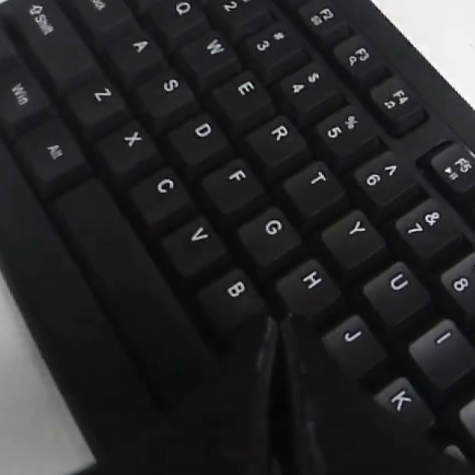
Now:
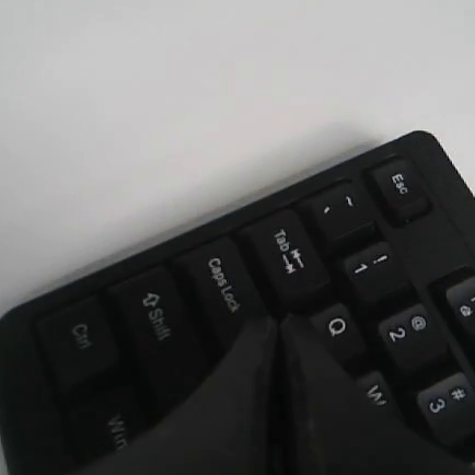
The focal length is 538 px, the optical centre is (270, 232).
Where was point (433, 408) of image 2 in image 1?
[261, 48]
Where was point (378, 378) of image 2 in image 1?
[217, 36]
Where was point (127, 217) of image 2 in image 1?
out of view
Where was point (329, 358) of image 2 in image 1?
on the gripper
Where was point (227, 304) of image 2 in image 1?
[96, 5]
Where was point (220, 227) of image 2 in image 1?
out of view
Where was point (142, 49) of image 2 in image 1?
out of view
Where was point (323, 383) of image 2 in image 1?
on the gripper
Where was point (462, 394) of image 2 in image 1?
[283, 37]
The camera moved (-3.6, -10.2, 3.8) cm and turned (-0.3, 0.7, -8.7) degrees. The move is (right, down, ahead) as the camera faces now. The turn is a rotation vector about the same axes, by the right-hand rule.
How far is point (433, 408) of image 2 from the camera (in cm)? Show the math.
Match in image 1: (261, 48)
Lens distortion: small
With the camera's turn undone = (261, 48) rotated by (0.3, -0.7, 8.7) degrees = (283, 45)
Disparity in y = 45 - 408 = -363 px
Pixels from centre = 45 - 232 = -187 px
Depth = (focal length × move down - pixels from centre × move ahead) / disparity = (538 × (-10.2) - (-187) × 3.8) / (-363) = (-5487.6 - (-710.6)) / (-363) = -4777 / (-363) = 13.2 cm
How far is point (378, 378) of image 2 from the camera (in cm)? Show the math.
Match in image 1: (217, 36)
Lens distortion: small
With the camera's turn undone = (217, 36) rotated by (0.3, -0.7, 8.7) degrees = (241, 26)
Disparity in y = 26 - 378 = -352 px
Pixels from centre = 26 - 232 = -206 px
Depth = (focal length × move down - pixels from centre × move ahead) / disparity = (538 × (-10.2) - (-206) × 3.8) / (-352) = (-5487.6 - (-782.8)) / (-352) = -4704.8 / (-352) = 13.4 cm
